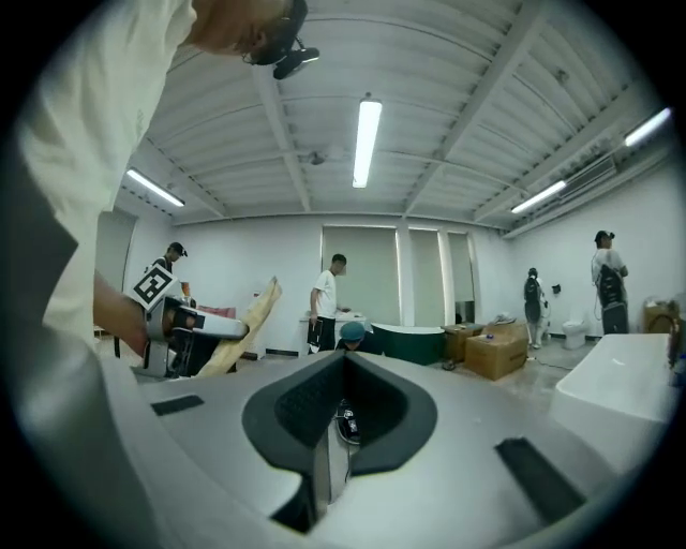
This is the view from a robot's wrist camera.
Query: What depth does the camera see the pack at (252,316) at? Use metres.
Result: 0.227 m from the camera.
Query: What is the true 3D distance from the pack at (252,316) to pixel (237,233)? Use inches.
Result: I get 155.2 in.
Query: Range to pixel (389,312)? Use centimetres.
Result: Its depth is about 320.9 cm.
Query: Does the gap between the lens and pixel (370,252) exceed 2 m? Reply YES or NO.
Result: YES
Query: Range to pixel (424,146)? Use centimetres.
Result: Depth: 168.6 cm.
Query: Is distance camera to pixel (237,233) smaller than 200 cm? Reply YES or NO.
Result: NO
